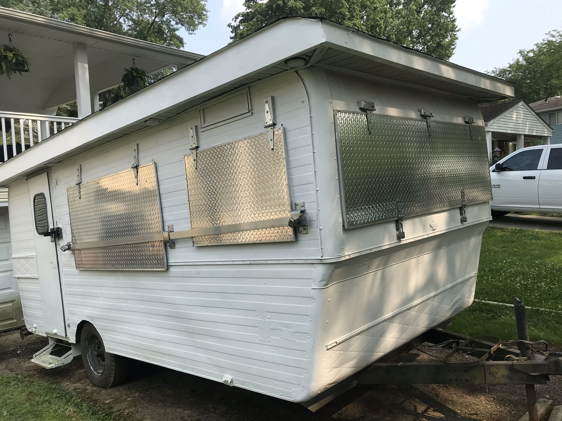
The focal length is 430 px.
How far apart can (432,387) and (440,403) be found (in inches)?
13.6

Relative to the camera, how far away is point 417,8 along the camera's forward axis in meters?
33.7

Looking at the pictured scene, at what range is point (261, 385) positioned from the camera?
128 inches

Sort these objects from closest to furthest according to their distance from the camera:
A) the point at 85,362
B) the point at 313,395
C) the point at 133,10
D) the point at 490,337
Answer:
the point at 313,395
the point at 490,337
the point at 85,362
the point at 133,10

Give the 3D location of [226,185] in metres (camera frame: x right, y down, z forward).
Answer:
(-0.43, -0.20, 3.44)

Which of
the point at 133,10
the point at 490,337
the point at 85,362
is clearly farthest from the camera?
the point at 133,10

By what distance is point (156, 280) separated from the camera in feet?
13.9

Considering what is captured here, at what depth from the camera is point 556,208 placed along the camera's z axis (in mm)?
9906

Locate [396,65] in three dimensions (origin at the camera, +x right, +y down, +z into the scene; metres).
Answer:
(0.83, -1.05, 3.12)

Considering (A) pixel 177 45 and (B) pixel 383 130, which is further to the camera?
(A) pixel 177 45

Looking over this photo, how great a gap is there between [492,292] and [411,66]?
445cm

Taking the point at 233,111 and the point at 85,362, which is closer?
the point at 233,111

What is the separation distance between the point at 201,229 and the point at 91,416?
236 centimetres

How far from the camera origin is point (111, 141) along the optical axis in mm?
4641

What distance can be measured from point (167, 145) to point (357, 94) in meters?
1.82

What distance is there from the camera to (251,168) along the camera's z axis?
10.6 feet

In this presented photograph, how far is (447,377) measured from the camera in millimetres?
3199

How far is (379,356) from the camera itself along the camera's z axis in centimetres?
345

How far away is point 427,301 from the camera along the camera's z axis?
156 inches

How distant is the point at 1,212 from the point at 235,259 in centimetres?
589

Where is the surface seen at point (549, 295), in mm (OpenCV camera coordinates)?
(3737, 1185, 6012)

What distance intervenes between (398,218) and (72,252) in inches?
161

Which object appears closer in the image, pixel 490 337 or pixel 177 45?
pixel 490 337
